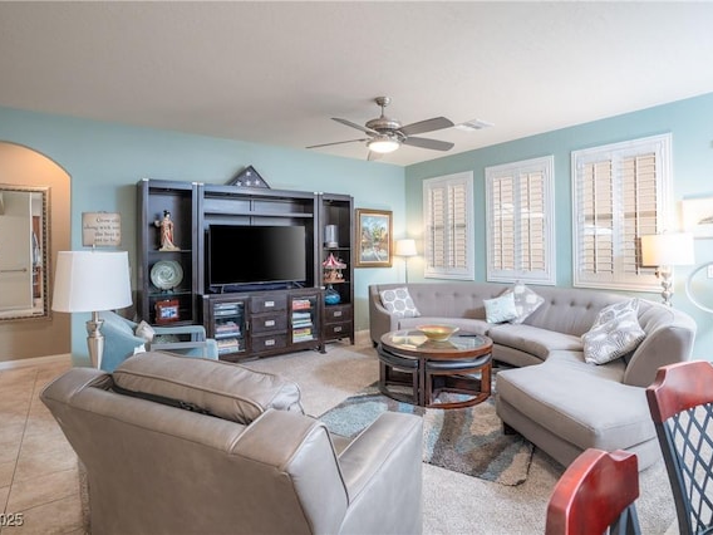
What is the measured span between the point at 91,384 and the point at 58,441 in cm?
197

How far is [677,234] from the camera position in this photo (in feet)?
11.6

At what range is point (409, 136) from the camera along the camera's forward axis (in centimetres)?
373

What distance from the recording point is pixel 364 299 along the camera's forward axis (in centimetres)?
629

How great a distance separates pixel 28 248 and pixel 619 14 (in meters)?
6.06

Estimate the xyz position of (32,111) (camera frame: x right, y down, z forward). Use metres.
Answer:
(-3.13, -1.51, 3.89)

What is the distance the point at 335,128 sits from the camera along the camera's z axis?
4584 mm

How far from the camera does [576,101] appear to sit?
12.6 ft

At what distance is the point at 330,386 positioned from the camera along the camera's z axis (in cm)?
386

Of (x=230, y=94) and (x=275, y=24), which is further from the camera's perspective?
(x=230, y=94)

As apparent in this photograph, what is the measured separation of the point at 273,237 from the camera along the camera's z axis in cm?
504

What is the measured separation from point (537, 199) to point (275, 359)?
3.78 metres

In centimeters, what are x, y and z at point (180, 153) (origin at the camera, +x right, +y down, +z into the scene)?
(-206, -133, 473)

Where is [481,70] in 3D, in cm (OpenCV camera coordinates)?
(97, -152, 314)

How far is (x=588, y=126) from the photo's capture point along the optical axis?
4536mm

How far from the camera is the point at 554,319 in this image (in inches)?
176

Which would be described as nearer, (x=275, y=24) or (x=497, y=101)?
(x=275, y=24)

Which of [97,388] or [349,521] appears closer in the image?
[349,521]

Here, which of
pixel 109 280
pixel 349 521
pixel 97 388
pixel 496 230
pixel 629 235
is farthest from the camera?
pixel 496 230

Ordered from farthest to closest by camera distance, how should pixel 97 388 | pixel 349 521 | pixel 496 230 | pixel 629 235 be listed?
pixel 496 230
pixel 629 235
pixel 97 388
pixel 349 521

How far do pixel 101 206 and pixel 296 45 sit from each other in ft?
9.48

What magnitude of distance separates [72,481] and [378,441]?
200 cm

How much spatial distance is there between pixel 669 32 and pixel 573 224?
236cm
